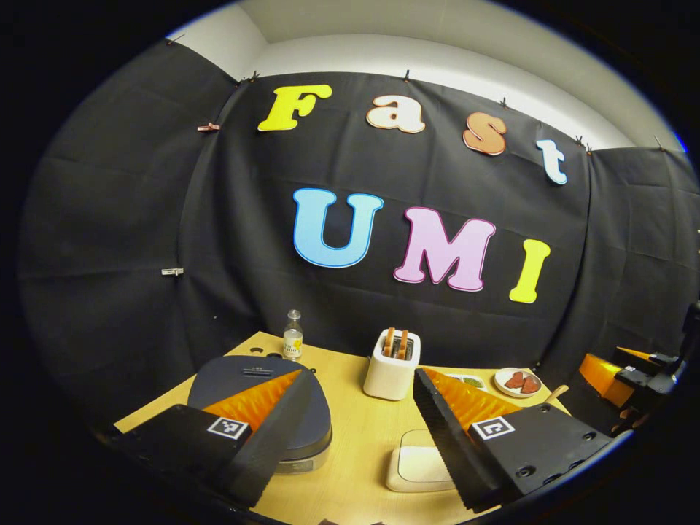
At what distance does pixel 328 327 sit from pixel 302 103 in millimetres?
1055

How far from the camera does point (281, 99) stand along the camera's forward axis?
2.537 ft

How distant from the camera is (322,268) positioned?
82.0 centimetres

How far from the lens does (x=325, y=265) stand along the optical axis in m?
0.818

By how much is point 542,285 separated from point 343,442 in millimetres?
935

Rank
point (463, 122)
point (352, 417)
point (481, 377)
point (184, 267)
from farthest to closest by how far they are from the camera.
point (184, 267) → point (463, 122) → point (481, 377) → point (352, 417)

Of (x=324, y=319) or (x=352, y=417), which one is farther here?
(x=324, y=319)

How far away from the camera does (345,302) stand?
81.9 cm

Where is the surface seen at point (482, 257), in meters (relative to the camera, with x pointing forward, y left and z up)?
(0.758, -0.485, 0.022)

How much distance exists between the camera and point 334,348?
0.827 metres

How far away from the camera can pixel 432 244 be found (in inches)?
30.81

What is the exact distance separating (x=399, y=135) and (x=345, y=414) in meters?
1.038

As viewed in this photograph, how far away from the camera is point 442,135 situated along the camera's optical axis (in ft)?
2.367

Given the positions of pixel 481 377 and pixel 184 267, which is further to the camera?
pixel 184 267

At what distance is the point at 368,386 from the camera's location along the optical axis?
1.786 ft

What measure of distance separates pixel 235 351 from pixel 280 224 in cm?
53.7

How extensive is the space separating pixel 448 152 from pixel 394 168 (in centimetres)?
22.6

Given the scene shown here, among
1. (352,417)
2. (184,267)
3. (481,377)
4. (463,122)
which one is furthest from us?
(184,267)

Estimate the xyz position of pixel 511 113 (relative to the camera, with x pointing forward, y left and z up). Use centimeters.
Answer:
(64.1, -71.3, 78.2)

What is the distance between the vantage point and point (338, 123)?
77.3 centimetres

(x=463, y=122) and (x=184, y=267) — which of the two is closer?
(x=463, y=122)

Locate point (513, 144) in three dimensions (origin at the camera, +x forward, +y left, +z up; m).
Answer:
(0.663, -0.663, 0.562)

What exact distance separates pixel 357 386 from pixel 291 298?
422 millimetres
